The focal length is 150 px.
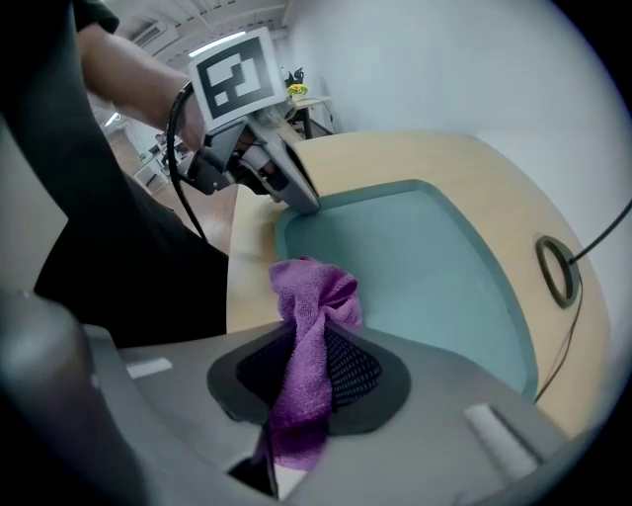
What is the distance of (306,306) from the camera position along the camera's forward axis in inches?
4.14

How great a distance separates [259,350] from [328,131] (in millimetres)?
2625

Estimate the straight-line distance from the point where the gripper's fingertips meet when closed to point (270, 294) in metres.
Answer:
0.05

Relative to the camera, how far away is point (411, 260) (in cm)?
14.0

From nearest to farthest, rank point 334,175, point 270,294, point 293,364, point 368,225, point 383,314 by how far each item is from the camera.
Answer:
1. point 293,364
2. point 383,314
3. point 270,294
4. point 368,225
5. point 334,175

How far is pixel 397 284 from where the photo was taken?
0.13 metres

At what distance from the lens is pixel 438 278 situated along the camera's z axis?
12.4cm

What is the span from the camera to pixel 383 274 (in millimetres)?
138

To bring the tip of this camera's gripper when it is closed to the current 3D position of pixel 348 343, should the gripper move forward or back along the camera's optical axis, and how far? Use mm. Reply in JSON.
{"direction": "back", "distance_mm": 30}

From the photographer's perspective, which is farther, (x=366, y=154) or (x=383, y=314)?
(x=366, y=154)

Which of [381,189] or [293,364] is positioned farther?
[381,189]

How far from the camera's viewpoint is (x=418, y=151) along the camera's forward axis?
0.847 ft

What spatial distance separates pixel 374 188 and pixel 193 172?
0.23 m

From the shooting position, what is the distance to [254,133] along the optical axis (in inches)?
4.23

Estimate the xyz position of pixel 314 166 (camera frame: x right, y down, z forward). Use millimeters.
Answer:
(-2, -157, 264)

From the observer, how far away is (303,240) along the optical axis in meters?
0.17

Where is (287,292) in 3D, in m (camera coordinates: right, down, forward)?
(-0.021, 0.033, 0.109)

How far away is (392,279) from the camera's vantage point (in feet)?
0.44

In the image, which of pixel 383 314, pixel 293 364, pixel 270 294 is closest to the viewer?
pixel 293 364

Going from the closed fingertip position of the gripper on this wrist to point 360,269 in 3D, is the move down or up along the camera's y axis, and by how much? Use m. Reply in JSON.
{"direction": "up", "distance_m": 0.032}

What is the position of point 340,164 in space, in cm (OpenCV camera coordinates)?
(4.6, -15.8, 25.6)

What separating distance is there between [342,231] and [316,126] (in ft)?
10.01

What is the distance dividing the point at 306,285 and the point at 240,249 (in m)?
0.11

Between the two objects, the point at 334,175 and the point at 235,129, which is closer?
the point at 235,129

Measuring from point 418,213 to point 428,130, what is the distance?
1.410ft

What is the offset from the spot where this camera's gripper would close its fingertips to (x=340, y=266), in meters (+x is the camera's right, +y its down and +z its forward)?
(0.032, -0.035, 0.043)

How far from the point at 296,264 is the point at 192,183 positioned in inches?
6.27
